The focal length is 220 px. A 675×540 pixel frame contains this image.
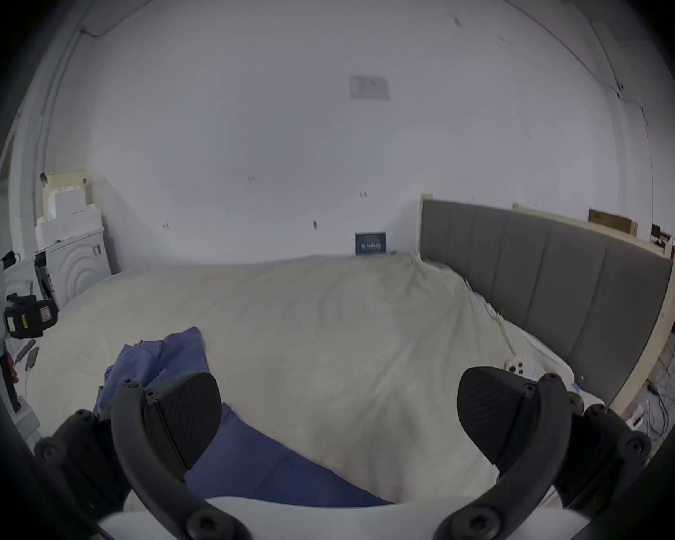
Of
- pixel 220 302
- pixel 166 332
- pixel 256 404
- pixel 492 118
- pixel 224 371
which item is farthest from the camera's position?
pixel 492 118

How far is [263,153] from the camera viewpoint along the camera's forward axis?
1028 millimetres

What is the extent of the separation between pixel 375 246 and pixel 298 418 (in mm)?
1047

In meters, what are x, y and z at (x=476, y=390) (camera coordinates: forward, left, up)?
(0.068, -0.056, -0.049)

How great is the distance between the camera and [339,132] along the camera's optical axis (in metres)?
1.019

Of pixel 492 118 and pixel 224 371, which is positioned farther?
pixel 492 118

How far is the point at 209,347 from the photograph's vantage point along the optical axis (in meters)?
0.472

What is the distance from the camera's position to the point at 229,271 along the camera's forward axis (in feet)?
3.282

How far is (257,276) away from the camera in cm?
92.6

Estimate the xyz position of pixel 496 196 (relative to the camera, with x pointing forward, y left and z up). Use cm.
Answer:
(118.2, -108.6, 50.0)

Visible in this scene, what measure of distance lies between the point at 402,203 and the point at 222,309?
104.2 centimetres

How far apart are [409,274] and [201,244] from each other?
1.169 meters

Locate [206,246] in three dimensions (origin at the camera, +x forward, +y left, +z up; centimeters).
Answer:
(116.7, 79.5, 13.6)

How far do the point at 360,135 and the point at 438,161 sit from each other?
489 mm

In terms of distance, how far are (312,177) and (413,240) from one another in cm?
68.8

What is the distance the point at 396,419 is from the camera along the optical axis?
11.85 inches

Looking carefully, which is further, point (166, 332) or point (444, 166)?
point (444, 166)

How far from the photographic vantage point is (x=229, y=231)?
1.152 meters

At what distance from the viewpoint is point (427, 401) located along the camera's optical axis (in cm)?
32.4

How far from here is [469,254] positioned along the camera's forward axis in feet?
2.243

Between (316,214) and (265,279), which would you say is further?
(316,214)

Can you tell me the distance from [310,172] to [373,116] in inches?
18.59

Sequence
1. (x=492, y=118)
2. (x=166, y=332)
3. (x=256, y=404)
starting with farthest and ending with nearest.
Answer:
(x=492, y=118) > (x=166, y=332) > (x=256, y=404)
